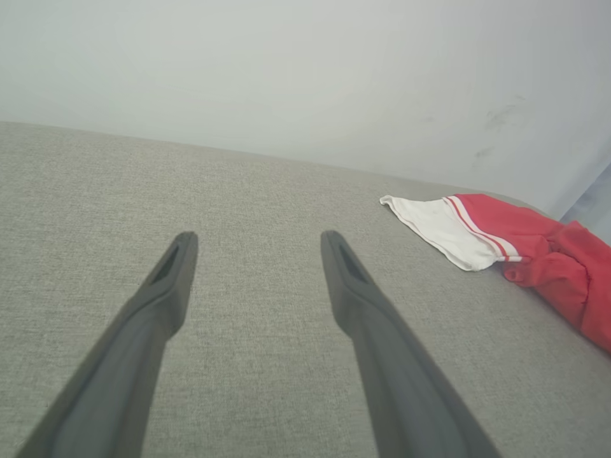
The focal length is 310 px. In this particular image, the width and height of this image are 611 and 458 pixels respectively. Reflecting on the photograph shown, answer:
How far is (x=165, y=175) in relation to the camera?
32.5cm

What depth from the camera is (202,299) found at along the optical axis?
21.3 centimetres

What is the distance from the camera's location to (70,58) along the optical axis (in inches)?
18.22

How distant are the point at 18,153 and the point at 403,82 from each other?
2.205ft

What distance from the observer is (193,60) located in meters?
0.52

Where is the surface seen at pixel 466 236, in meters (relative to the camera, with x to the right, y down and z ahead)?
(0.197, 0.009, 0.407)

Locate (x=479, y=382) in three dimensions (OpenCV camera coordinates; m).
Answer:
(0.126, 0.112, 0.240)

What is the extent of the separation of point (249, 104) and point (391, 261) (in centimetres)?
44.0

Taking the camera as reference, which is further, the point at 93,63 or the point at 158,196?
the point at 93,63

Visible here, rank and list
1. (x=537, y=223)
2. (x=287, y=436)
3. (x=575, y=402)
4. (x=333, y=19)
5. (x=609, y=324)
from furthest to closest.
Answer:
(x=333, y=19)
(x=537, y=223)
(x=609, y=324)
(x=575, y=402)
(x=287, y=436)

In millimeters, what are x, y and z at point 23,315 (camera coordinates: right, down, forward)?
(-166, 52, 163)

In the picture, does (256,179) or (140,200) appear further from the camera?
(256,179)

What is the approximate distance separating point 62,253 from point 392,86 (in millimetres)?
665

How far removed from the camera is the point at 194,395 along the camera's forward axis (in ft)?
0.55

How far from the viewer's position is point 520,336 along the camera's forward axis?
0.963ft

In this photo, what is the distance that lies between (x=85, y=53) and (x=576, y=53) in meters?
1.05

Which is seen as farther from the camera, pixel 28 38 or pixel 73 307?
pixel 28 38

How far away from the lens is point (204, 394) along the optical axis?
16.9cm

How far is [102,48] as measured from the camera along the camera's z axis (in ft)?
1.54

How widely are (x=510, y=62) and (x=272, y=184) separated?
2.211 ft

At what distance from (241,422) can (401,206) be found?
1.081 ft

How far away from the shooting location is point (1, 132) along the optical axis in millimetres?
310

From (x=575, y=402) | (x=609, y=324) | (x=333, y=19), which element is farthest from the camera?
(x=333, y=19)
